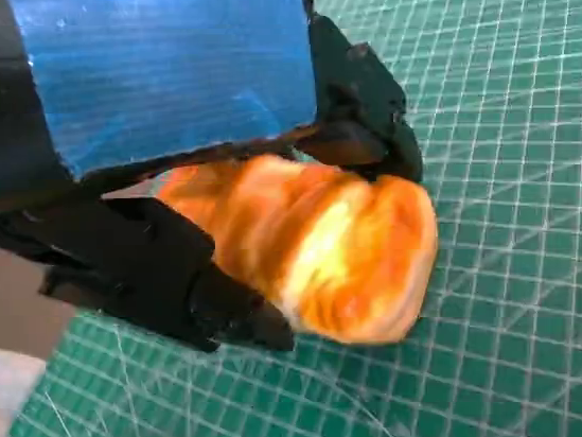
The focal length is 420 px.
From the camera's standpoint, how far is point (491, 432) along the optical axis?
0.374 ft

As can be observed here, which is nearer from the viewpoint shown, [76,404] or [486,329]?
[486,329]

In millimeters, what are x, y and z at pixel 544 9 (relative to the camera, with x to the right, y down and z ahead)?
(118, -98, 190)

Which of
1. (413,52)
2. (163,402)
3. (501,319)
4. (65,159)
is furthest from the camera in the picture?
(413,52)

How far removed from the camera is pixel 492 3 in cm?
20.7

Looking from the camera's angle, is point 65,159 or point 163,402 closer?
point 65,159

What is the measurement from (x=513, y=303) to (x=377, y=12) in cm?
19.0

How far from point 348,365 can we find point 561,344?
0.065 meters

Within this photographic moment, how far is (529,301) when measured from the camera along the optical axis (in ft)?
0.419

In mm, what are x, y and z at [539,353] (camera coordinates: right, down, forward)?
(72, 40, 119)

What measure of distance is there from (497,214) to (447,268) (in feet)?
0.089

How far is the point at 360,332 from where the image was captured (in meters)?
0.115

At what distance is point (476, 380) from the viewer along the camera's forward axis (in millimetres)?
122

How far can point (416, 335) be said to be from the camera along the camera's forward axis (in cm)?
13.7

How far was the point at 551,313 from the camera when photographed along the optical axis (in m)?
0.123

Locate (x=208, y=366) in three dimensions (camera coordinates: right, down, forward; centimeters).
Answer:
(-3.3, 5.9, 16.5)

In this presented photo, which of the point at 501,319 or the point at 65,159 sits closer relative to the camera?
the point at 65,159

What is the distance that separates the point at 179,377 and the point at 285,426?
0.052m

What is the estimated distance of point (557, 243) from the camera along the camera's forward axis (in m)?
0.133

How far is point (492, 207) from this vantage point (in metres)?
0.149

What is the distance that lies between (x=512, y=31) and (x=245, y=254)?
0.543ft

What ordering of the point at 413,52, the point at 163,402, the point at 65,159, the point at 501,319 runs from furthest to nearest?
the point at 413,52 > the point at 163,402 > the point at 501,319 > the point at 65,159

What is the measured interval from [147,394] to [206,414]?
0.102 feet
